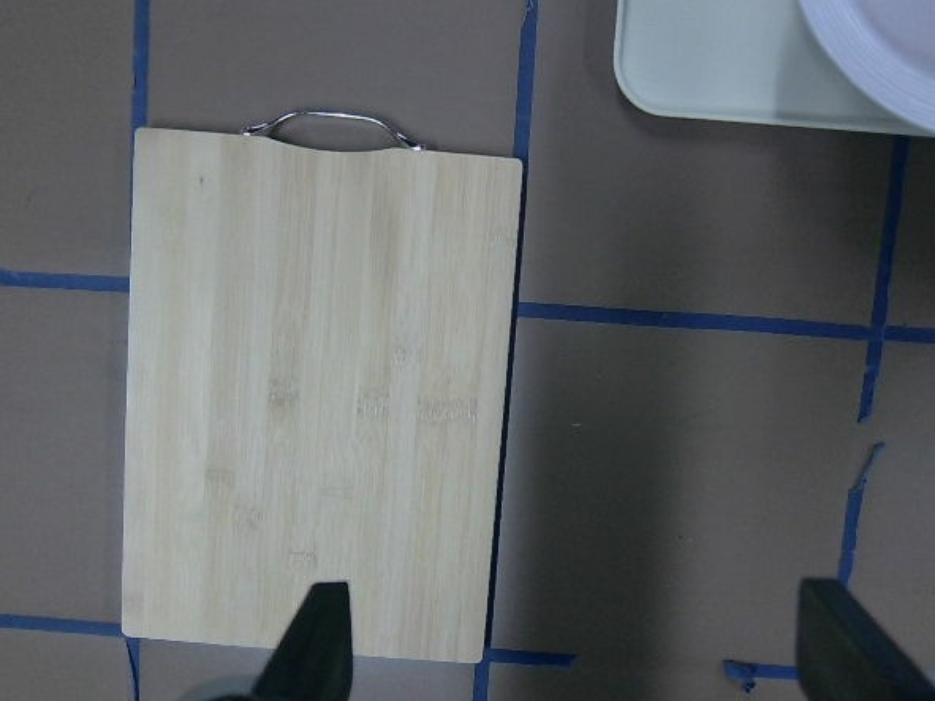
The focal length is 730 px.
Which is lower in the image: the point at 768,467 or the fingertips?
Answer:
The fingertips.
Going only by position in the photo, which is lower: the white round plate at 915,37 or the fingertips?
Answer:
The fingertips.
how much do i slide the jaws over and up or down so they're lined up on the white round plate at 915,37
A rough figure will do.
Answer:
Right: 235 mm and up: 208 mm.
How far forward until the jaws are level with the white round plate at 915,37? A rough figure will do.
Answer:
320 mm.
